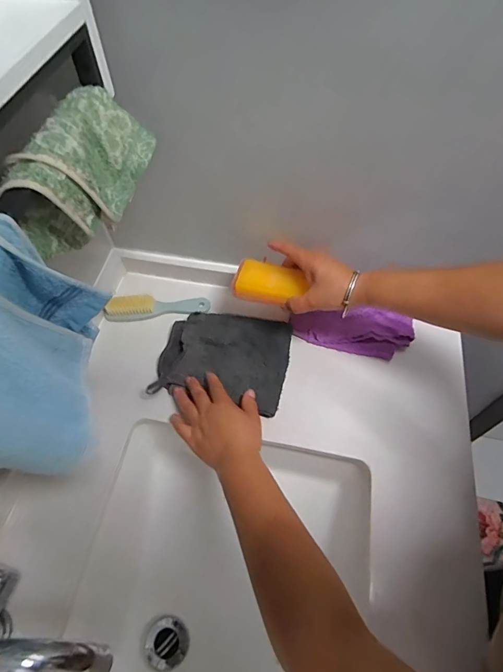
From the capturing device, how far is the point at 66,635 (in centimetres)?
49.7

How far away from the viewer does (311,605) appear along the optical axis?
343mm

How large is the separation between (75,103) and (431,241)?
18.72 inches

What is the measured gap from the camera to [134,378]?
602 millimetres

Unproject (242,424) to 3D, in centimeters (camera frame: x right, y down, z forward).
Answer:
(-1.1, 11.1, 50.4)

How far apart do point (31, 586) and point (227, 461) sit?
292 mm

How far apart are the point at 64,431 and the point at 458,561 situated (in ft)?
1.55

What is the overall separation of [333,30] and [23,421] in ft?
1.55

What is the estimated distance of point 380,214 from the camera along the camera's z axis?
576 mm

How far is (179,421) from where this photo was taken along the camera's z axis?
0.55m

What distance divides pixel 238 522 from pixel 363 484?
0.24 metres

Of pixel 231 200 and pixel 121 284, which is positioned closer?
pixel 231 200

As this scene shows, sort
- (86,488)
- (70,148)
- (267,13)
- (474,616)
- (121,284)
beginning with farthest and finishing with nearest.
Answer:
(121,284) > (86,488) > (474,616) > (267,13) > (70,148)

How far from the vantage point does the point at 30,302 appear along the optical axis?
13.50 inches

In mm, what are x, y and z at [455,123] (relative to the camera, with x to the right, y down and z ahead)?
(234, -243, 462)

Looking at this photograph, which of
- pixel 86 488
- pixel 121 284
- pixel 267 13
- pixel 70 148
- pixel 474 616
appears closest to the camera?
pixel 70 148

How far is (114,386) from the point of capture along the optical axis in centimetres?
58.4

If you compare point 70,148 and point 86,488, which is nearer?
point 70,148

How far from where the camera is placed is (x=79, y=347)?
1.262ft

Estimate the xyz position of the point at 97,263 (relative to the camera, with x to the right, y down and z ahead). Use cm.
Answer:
(-30.5, -14.4, 80.0)

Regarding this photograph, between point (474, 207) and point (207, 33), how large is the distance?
0.39m

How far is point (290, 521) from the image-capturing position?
407 millimetres

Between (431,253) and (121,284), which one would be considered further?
(121,284)
